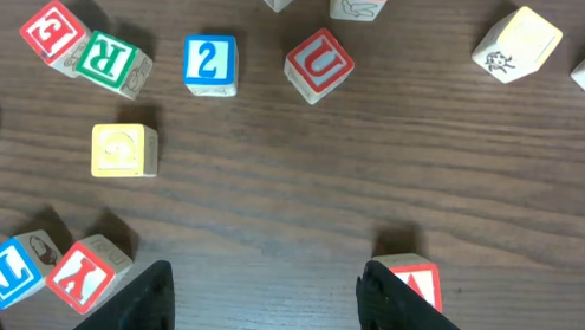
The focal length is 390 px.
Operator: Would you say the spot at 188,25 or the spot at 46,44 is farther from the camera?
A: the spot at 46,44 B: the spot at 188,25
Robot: B
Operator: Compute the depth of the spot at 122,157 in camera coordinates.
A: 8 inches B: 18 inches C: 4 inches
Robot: A
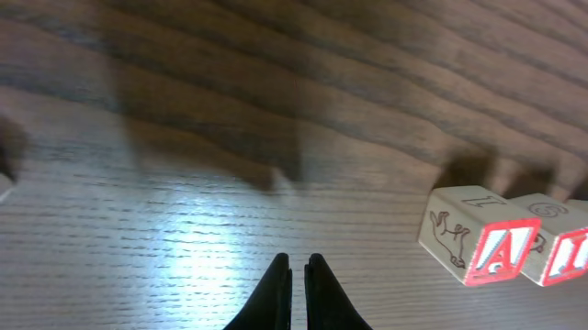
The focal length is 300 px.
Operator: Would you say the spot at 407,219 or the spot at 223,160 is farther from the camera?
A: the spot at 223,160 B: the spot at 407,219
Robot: B
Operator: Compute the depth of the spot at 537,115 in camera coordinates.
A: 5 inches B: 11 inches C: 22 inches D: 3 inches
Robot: A
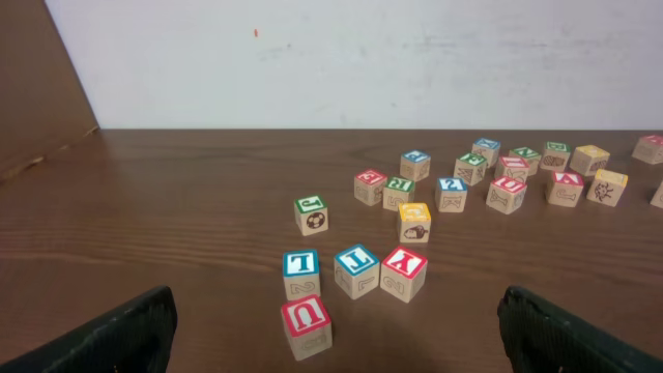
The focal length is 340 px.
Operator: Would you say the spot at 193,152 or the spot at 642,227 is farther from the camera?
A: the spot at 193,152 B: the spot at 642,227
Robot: A
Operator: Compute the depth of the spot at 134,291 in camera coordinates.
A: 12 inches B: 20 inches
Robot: A
